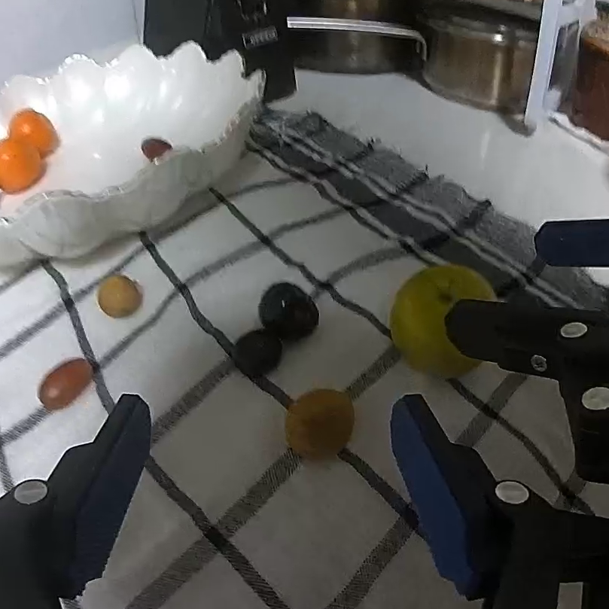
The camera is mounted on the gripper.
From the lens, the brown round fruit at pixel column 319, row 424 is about 0.16 meters away.
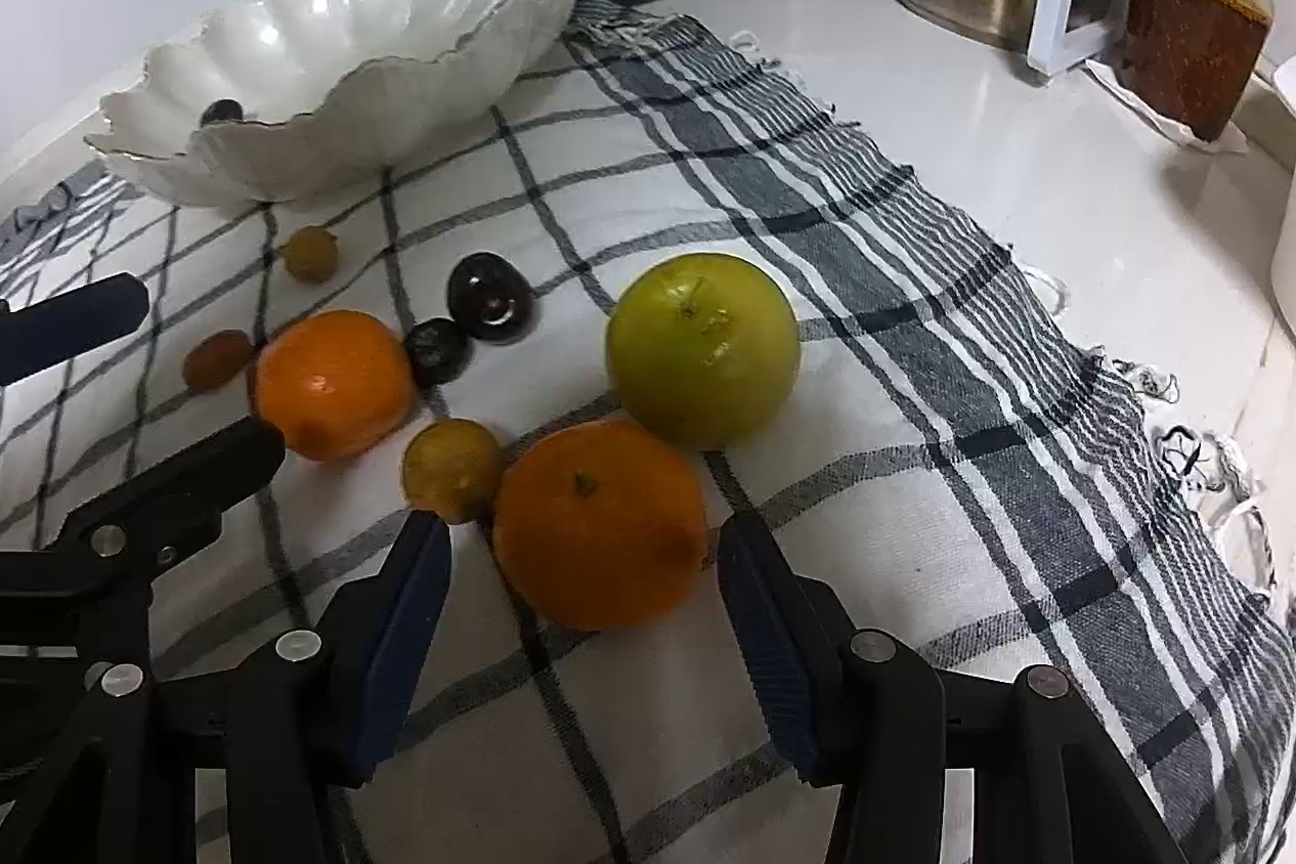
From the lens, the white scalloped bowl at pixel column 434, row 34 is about 0.36 meters away.
